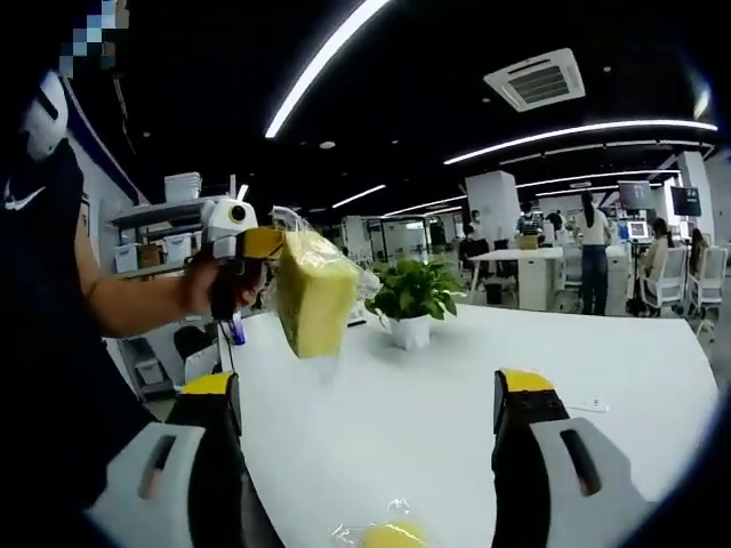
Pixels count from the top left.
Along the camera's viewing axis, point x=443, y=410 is 0.470 m out.
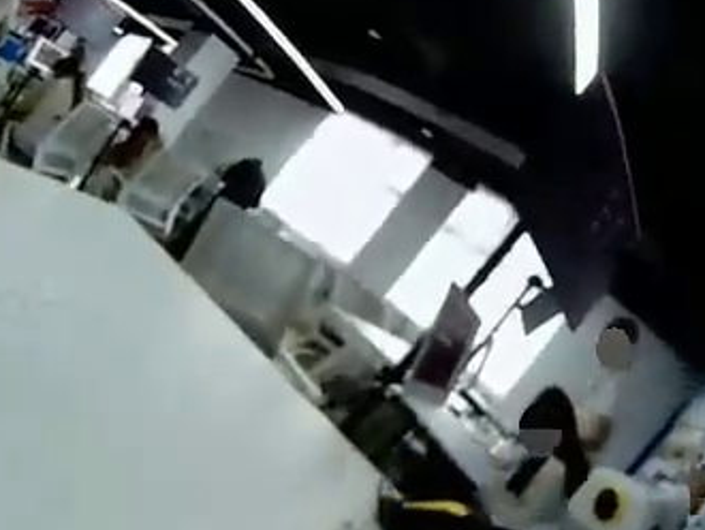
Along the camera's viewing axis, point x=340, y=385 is 2.120 m out.
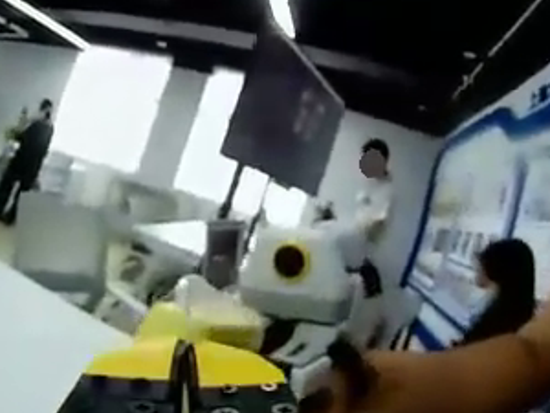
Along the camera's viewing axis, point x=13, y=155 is 3.035 m out.
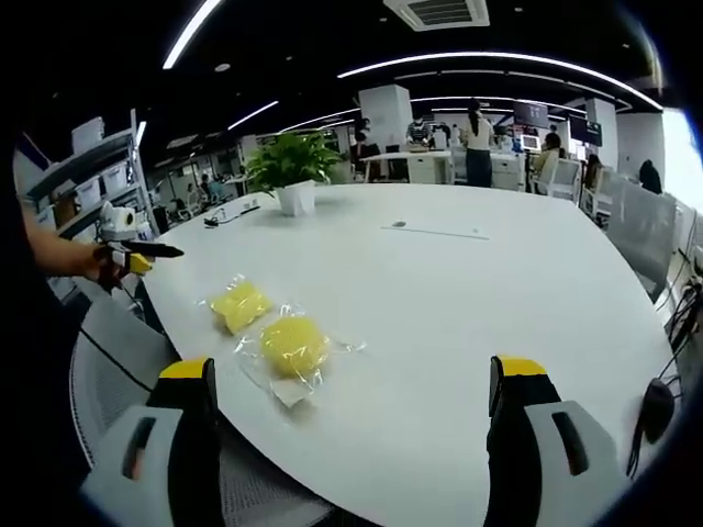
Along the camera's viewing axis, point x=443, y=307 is 0.320 m out.
